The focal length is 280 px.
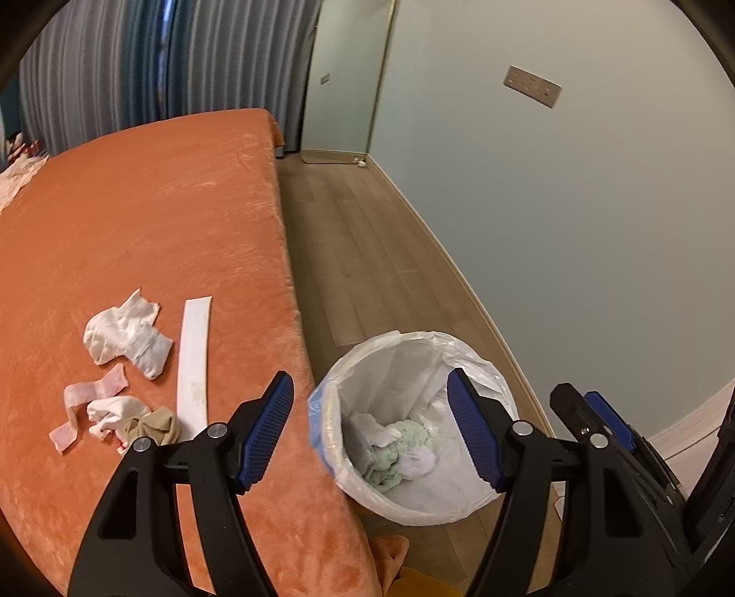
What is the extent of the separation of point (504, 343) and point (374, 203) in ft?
3.455

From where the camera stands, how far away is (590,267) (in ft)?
2.141

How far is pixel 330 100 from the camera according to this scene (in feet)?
5.157

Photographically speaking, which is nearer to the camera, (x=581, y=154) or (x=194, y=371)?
(x=194, y=371)

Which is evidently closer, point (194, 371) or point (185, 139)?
point (194, 371)

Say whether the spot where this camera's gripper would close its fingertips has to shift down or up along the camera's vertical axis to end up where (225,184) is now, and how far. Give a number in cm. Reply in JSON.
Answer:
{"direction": "up", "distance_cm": 30.9}

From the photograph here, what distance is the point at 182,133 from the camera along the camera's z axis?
0.793 meters

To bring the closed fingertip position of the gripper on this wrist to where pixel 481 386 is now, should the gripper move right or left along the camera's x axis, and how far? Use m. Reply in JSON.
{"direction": "right", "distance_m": 0.158}

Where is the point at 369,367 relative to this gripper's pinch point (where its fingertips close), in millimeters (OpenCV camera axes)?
(1, 58, 244)

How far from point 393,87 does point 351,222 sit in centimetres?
99.2

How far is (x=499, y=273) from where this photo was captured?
1019 millimetres

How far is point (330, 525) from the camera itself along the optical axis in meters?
0.231

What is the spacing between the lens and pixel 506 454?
68 mm

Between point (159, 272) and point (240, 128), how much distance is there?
78.2cm

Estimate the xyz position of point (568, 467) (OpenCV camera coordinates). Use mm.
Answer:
(63, 53, 61)

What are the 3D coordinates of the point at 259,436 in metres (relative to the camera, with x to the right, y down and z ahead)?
(-0.036, 0.046, 0.081)

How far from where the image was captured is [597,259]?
62.6cm

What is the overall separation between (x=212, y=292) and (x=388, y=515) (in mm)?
381

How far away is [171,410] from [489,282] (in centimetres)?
111.1

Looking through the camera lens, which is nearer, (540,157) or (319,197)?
(540,157)

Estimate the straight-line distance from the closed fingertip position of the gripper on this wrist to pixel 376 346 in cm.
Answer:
23.2

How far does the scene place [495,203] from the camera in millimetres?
972

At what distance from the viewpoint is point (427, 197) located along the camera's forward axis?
1.376m

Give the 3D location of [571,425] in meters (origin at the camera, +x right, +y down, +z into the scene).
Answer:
(0.111, 0.070, 0.114)

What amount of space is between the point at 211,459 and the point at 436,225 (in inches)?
55.16

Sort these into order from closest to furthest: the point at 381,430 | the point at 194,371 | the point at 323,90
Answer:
the point at 194,371 < the point at 381,430 < the point at 323,90

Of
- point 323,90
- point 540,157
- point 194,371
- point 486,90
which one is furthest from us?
point 323,90
